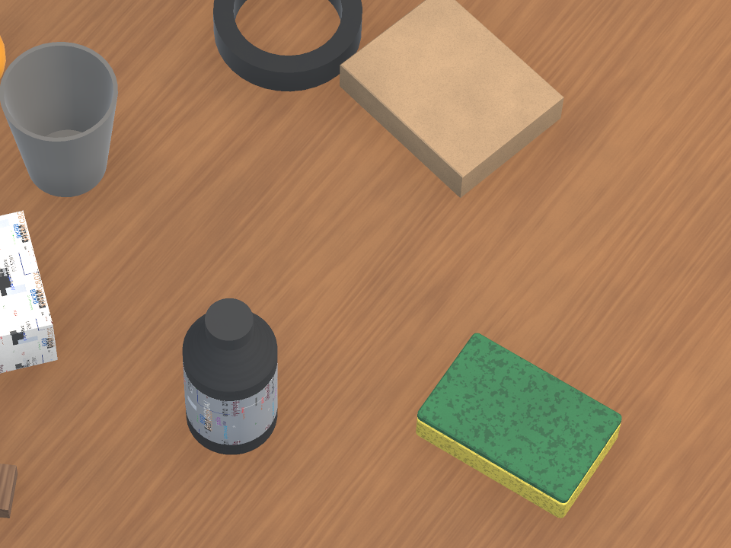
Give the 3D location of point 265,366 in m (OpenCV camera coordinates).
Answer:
(-0.063, 0.058, 1.911)

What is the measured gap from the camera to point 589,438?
1966 mm

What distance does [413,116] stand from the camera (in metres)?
2.08

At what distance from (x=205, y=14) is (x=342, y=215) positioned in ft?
0.62

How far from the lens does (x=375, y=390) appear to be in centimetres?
201.2

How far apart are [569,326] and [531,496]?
5.25 inches

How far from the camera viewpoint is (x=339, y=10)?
7.043ft

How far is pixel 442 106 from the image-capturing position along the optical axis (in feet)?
6.85

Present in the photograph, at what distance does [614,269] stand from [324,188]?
206 mm

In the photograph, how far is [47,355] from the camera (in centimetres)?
200.8

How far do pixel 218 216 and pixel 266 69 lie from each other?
111 millimetres

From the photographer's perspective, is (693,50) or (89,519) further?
(693,50)

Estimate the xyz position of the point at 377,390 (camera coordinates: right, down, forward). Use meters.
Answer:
(0.008, 0.077, 2.012)

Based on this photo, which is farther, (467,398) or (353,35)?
(353,35)

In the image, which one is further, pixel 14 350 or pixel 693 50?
pixel 693 50

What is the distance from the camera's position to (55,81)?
6.750 feet

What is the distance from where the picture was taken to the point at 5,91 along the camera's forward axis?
201.6 cm
